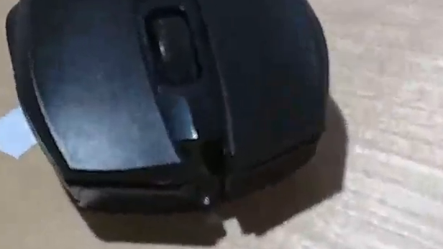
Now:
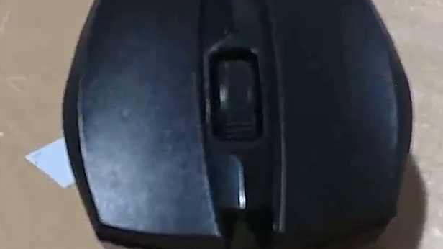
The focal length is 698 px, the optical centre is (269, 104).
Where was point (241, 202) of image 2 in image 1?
[193, 135]
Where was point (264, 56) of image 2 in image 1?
[192, 12]
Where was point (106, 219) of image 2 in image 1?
[73, 165]
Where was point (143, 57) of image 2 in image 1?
[84, 23]
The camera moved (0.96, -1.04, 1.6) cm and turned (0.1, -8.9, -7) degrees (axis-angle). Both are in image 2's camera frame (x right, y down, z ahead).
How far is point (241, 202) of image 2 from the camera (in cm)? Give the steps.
Match in image 1: (193, 135)
Lens distortion: small
With the camera's turn undone = (193, 135) rotated by (-0.1, 8.9, 7) degrees = (298, 133)
Shift in y = 133 - 202 = -69 px
Pixels from centre = 133 - 104 = 29 px
Depth = (focal length * move down - pixels from centre * move ahead) / shift = (698 * (-1.04) - 29 * 1.6) / (-69) = (-725.92 - 46.4) / (-69) = -772.32 / (-69) = 11.2 cm
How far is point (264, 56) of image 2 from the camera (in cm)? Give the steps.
Match in image 1: (192, 12)
Lens distortion: small
With the camera's turn undone = (192, 12) rotated by (-0.1, 8.9, 7) degrees = (312, 12)
Shift in x = 312 - 264 = 48 px
Pixels from centre = 312 - 269 = 43 px
Depth = (focal length * move right - pixels from centre * move ahead) / shift = (698 * 0.96 - 43 * 1.6) / 48 = (670.08 - 68.8) / 48 = 601.28 / 48 = 12.5 cm
